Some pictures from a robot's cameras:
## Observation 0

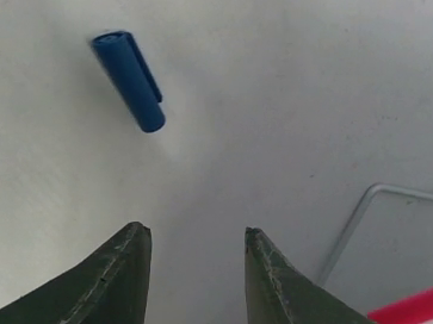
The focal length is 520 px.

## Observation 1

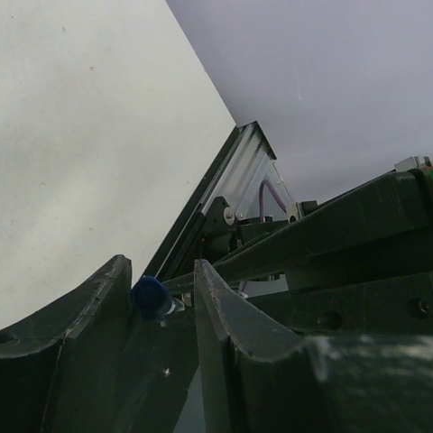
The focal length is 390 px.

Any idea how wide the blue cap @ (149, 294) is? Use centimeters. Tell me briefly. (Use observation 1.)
In reality, the blue cap @ (149, 294) is 1.2 cm wide.
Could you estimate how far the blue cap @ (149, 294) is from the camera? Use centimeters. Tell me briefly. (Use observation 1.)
The blue cap @ (149, 294) appears at a camera distance of 13.4 cm.
